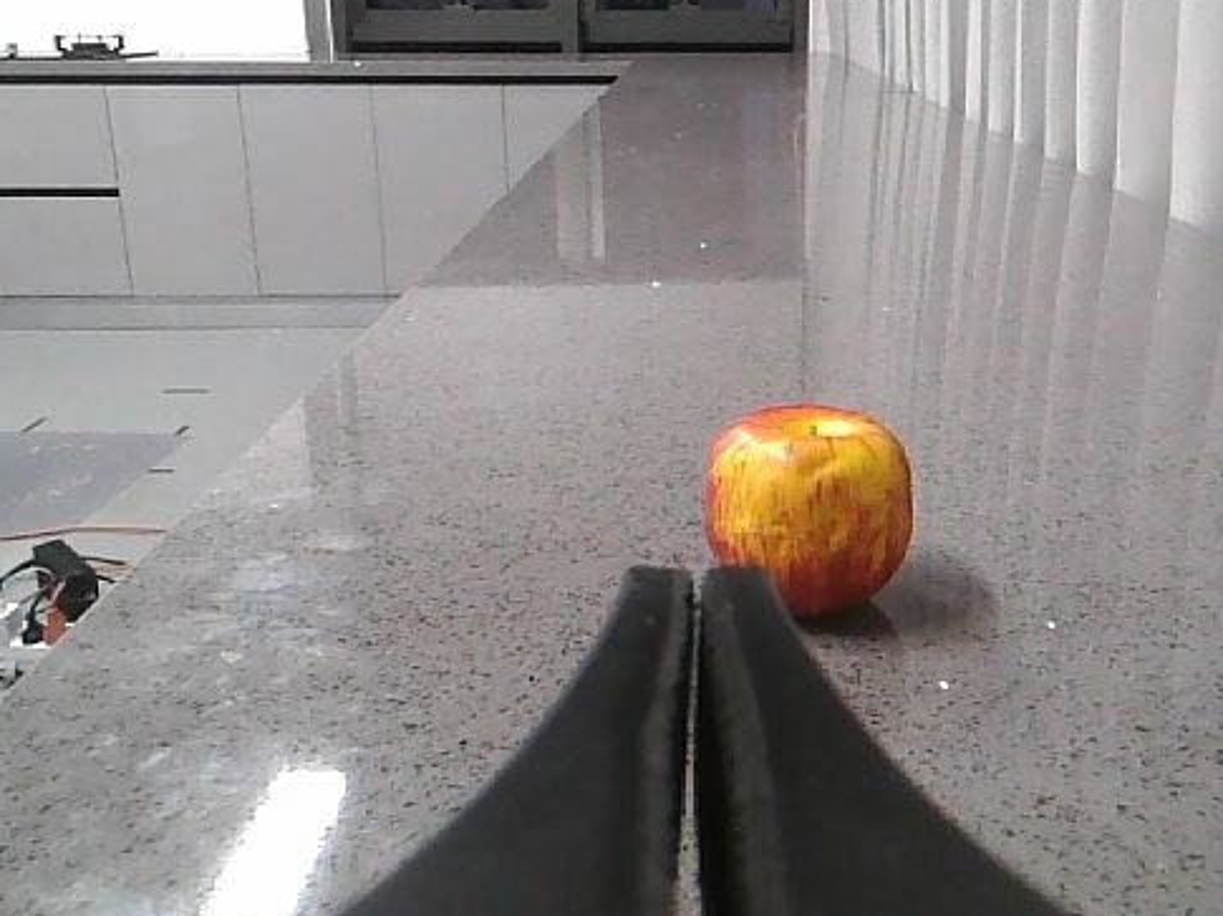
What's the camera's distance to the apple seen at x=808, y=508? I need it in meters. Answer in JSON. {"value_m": 0.397}
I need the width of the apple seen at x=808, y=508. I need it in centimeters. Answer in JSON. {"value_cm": 7.0}
